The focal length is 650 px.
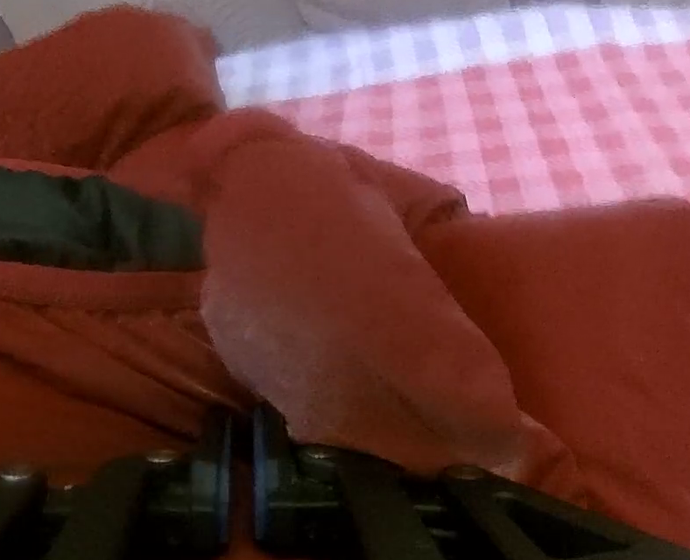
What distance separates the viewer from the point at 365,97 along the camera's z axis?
0.337 m

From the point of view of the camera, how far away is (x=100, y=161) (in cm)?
24.4

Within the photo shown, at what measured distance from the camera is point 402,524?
77mm

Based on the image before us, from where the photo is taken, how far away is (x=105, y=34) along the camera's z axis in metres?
0.257

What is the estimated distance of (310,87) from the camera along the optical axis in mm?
357

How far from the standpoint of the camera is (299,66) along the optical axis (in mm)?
370

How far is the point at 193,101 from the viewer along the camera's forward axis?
262 mm

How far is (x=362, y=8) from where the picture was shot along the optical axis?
1.182 ft

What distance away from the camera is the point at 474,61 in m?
0.333
